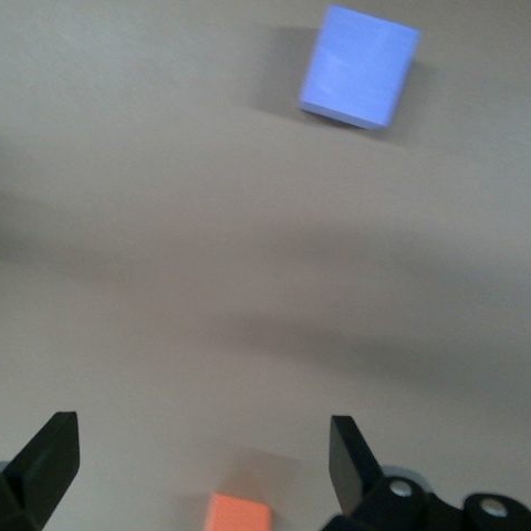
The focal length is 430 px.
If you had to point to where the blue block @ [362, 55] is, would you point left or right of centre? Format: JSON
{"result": "right"}
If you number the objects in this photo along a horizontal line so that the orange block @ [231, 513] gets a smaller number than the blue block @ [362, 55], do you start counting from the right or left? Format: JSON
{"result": "left"}
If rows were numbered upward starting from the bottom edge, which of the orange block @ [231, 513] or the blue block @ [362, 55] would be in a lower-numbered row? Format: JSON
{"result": "the orange block"}
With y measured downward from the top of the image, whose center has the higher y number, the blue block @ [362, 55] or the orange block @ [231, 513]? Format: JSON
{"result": "the orange block"}
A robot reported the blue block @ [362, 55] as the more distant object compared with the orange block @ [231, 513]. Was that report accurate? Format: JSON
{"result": "no"}
